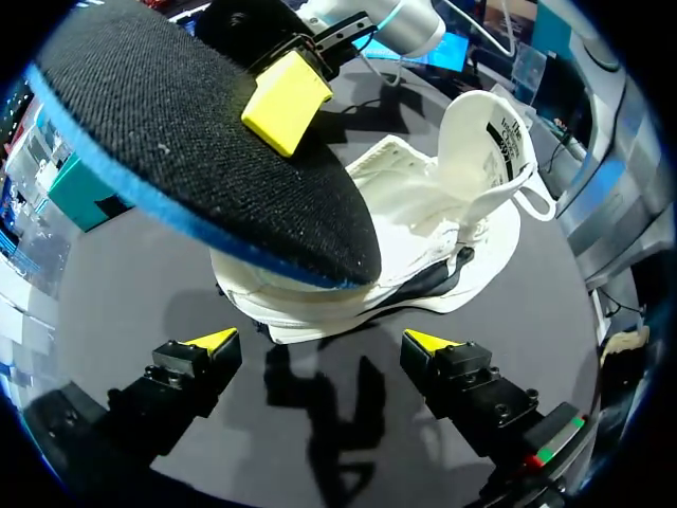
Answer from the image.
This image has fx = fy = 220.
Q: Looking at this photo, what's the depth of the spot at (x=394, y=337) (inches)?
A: I'd estimate 7.1 in.
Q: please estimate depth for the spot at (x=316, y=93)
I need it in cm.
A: Roughly 6.9 cm from the viewpoint.
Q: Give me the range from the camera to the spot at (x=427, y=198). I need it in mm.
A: The spot at (x=427, y=198) sits about 152 mm away.
